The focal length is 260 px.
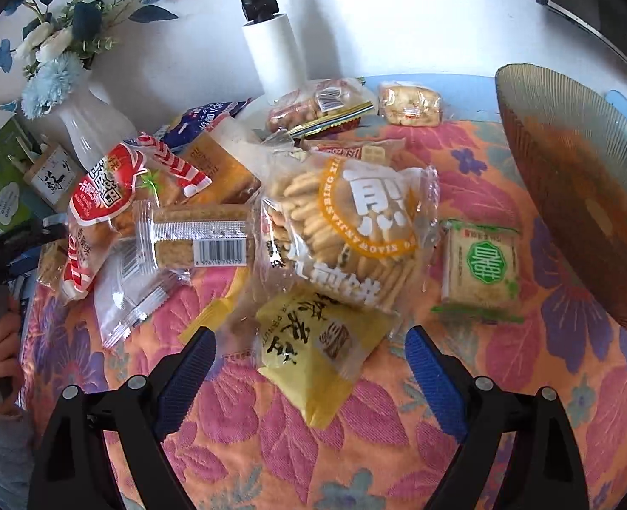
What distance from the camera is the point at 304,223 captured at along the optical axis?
0.107m

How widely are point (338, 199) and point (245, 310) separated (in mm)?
72

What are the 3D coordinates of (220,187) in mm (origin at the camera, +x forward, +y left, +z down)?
(163, 61, -45)

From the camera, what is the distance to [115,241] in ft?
0.466

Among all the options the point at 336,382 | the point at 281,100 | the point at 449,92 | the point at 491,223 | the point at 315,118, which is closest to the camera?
the point at 336,382

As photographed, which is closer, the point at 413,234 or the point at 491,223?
the point at 413,234

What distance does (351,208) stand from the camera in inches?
4.00

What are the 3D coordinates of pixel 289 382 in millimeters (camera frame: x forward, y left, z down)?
(101, 10, 53)

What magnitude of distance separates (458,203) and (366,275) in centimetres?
10.4

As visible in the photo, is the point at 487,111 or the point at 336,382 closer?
the point at 336,382

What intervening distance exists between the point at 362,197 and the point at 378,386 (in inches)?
3.53

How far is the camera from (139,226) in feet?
0.481

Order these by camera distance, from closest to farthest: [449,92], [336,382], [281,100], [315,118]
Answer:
[336,382] < [315,118] < [281,100] < [449,92]

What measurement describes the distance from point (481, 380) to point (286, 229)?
9.5 cm

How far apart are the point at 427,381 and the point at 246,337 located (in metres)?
0.089

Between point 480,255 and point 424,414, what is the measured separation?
8.7 centimetres

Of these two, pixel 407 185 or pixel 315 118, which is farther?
pixel 315 118

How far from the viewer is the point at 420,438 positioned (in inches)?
3.83

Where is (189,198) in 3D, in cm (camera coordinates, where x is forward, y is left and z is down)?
(15.5, 8.1, -3.8)

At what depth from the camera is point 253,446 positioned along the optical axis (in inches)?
4.29

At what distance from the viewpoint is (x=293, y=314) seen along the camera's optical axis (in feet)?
0.360

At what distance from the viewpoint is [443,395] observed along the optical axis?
69mm

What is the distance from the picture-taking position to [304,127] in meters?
0.180
